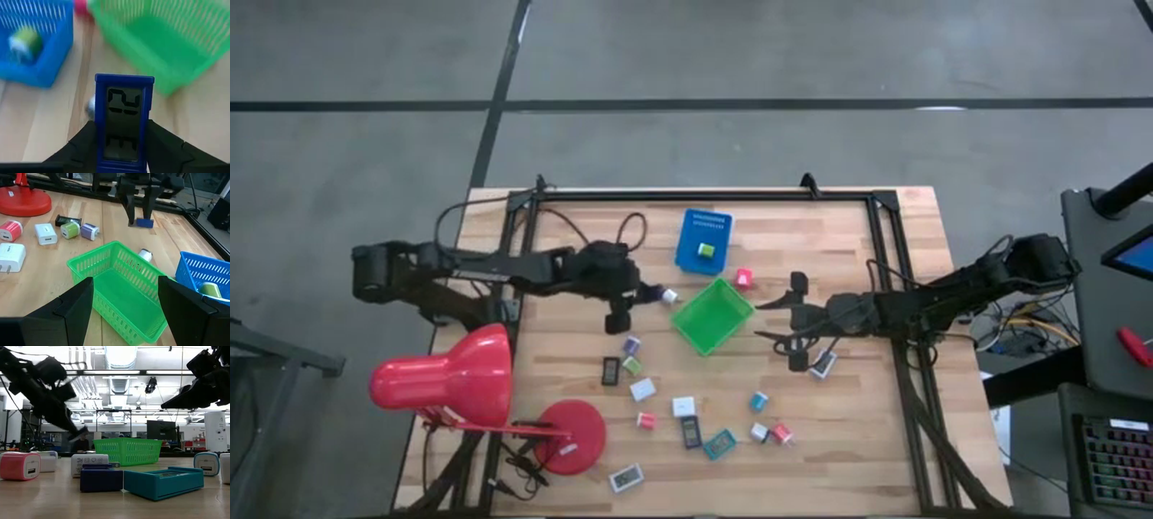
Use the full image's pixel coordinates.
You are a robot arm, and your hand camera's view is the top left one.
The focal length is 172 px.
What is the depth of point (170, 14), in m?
0.232
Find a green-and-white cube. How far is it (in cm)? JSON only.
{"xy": [25, 43], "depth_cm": 21.1}
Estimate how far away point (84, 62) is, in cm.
23.0
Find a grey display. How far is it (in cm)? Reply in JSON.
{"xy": [124, 129], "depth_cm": 9.5}
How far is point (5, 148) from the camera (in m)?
0.184
